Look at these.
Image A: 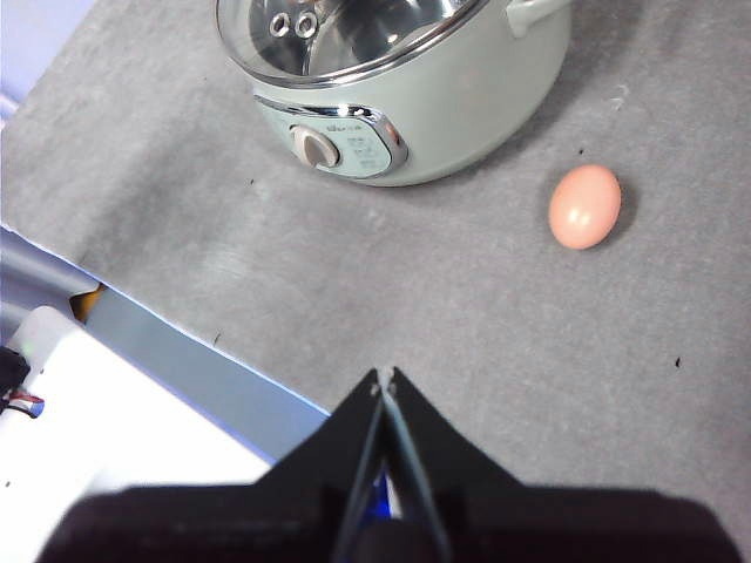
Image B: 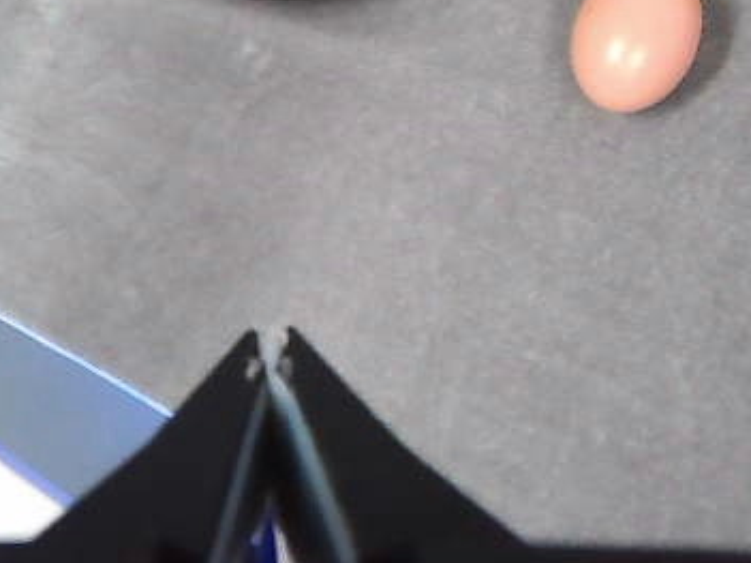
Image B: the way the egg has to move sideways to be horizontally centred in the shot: left.
